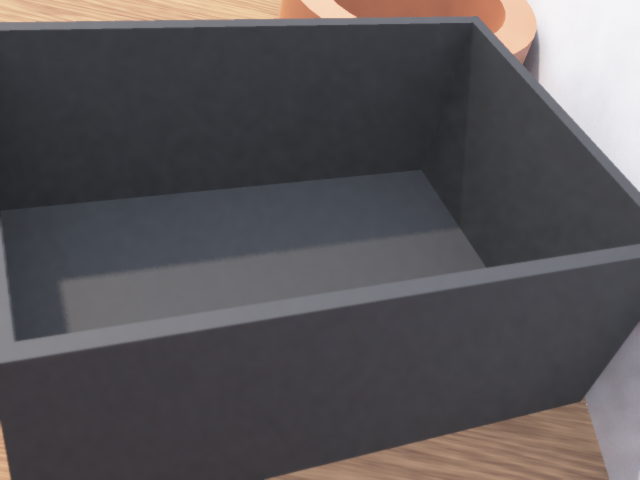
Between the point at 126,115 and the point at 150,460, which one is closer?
the point at 150,460

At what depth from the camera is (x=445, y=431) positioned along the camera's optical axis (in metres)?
0.216

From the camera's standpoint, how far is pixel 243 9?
0.369m

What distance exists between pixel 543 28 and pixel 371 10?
0.272ft

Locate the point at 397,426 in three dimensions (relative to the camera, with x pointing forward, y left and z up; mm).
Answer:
(203, -20, -49)

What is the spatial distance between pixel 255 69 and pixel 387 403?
4.36 inches

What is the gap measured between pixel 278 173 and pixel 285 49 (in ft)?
0.166

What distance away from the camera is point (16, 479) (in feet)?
0.517

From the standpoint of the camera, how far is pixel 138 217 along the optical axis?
0.827ft

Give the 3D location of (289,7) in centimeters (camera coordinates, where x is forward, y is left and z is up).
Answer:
(29.4, 1.2, 8.8)

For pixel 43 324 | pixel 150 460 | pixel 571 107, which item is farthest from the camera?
pixel 571 107

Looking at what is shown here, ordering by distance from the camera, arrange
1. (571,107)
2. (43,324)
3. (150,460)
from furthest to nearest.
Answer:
(571,107)
(43,324)
(150,460)

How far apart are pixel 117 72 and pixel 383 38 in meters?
0.084

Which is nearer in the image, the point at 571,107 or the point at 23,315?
the point at 23,315

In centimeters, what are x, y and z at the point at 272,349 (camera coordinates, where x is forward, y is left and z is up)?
(15.7, 1.0, -2.2)

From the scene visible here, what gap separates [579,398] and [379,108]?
11.5 cm

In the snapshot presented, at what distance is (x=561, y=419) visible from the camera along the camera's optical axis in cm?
22.9

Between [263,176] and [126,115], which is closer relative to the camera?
[126,115]

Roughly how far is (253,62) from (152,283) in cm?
7.4

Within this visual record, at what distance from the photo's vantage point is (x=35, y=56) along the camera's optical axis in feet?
0.690

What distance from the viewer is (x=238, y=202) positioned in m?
0.266

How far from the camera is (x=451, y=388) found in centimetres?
19.8

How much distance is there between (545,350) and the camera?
0.660ft
